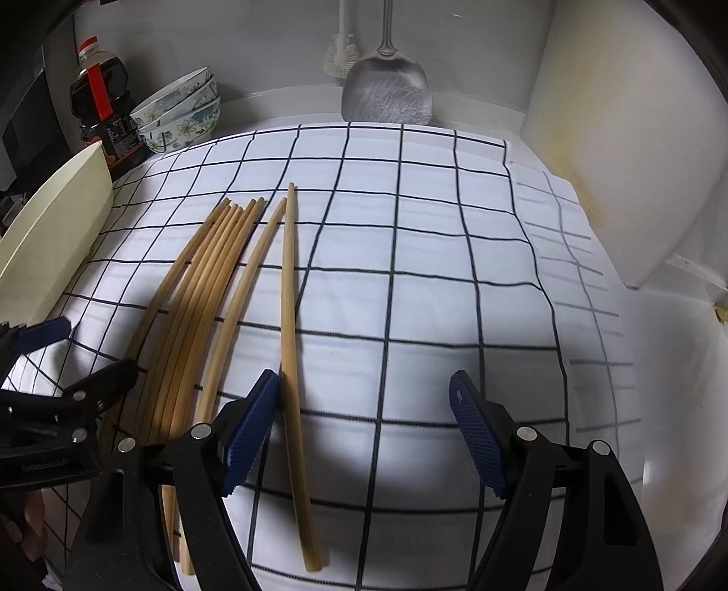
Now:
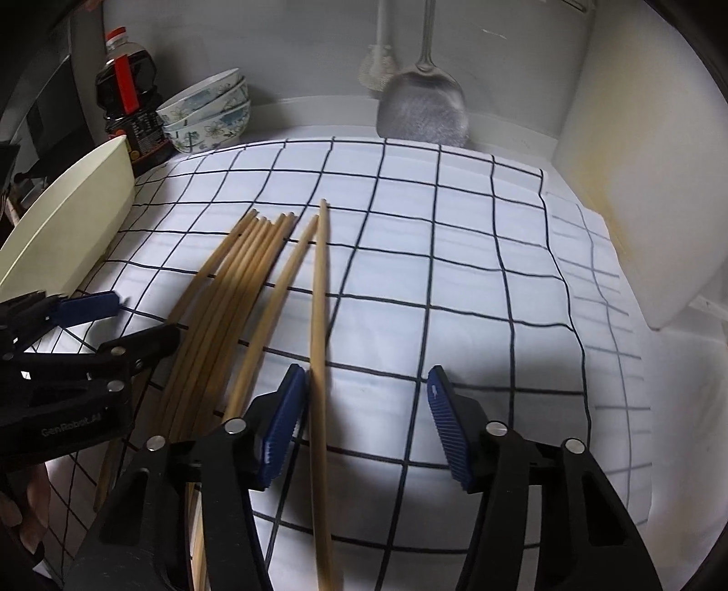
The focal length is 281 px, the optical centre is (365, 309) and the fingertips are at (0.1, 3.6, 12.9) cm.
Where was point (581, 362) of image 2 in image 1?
[551, 318]
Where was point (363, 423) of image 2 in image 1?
[335, 385]
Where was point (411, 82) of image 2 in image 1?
[373, 67]
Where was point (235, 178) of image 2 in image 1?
[207, 171]
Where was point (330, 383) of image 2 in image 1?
[301, 349]
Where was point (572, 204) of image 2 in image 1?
[538, 171]
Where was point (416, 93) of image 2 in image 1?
[378, 77]
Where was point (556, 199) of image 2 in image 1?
[521, 168]
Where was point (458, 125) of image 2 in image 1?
[421, 105]
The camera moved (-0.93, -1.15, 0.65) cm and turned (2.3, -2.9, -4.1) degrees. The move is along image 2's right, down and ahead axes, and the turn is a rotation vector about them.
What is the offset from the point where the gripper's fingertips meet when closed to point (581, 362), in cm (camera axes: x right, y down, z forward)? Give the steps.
Same point in image 1: (551, 318)
Lens distortion: too large to triangulate
Depth: about 12.0 cm
Right of the camera: about 12.0 cm
Down from the camera: about 2.9 cm
From the fingertips = (right, down, depth) - fingertips = (12.0, 2.9, 12.0) - (0.1, 3.6, 12.9) = (11.9, -0.7, -0.9) cm
Would closing now pinch that exact spot? no
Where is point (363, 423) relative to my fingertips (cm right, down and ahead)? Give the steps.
Same point in image 1: (335, 385)
Lens distortion: too large to triangulate
Depth: about 11.5 cm
Right of the camera: about -0.1 cm
Down from the camera: about 5.0 cm
From the fingertips = (right, down, depth) - fingertips = (-0.1, 5.0, 11.5) - (0.1, 3.6, 12.9) = (-0.2, 1.4, -1.4) cm
Would closing now pinch that exact spot? yes
